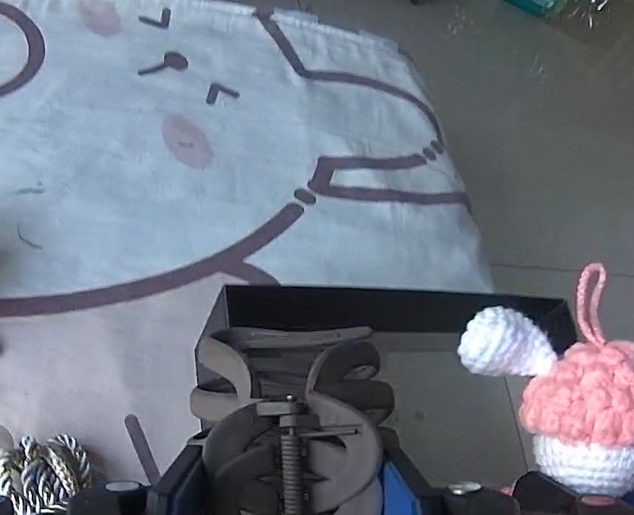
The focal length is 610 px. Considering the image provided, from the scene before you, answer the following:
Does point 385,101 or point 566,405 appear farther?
point 385,101

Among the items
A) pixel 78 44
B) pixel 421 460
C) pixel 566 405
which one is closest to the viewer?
pixel 566 405

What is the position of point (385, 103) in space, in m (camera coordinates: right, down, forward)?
(0.054, -0.122, 0.475)

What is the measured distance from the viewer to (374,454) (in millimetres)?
137

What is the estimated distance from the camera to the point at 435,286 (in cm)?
39.2

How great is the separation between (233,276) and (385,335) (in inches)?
3.58

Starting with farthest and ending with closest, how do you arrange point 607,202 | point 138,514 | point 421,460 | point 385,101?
point 607,202
point 385,101
point 421,460
point 138,514

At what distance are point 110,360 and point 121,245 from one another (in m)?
0.069

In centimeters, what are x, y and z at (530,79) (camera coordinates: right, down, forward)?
(34.5, -29.3, 92.6)

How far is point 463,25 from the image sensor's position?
3.094 feet

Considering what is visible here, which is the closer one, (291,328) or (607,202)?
(291,328)

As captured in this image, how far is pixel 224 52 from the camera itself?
1.451ft

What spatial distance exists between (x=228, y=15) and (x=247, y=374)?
377 mm

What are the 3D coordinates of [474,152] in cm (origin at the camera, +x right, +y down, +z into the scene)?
(20.2, -13.6, 76.5)

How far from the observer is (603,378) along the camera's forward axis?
0.590 ft

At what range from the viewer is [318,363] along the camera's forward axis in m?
0.157

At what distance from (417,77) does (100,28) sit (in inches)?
10.34

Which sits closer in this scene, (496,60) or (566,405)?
(566,405)

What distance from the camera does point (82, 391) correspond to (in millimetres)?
278

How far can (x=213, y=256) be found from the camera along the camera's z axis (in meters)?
0.346

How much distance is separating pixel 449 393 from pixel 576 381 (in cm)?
17.1

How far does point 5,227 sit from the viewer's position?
0.309 meters

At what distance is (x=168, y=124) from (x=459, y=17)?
0.726m
